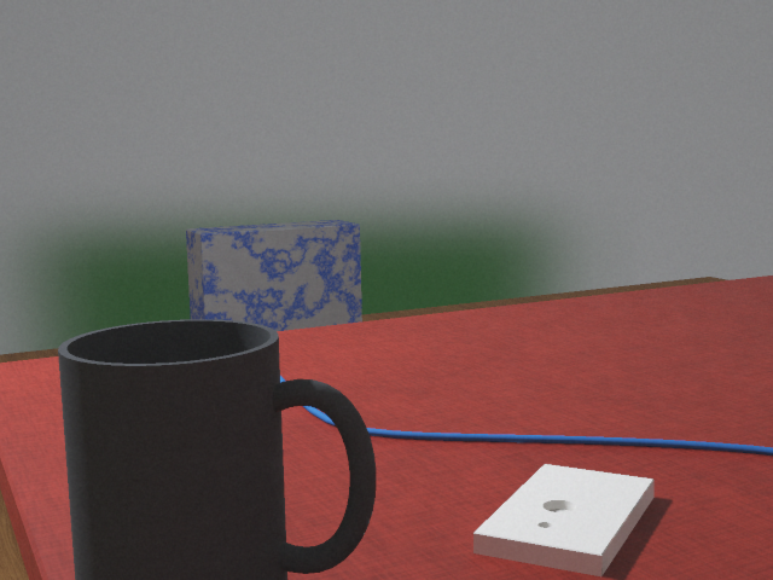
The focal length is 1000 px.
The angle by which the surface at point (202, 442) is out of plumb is 0 deg.
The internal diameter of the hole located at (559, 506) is 1.6 centimeters.
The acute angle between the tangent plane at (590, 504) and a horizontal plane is 0 deg.
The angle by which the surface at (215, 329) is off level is 90 deg.
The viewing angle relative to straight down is 80 deg.
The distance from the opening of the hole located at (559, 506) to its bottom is 0.5 centimeters.
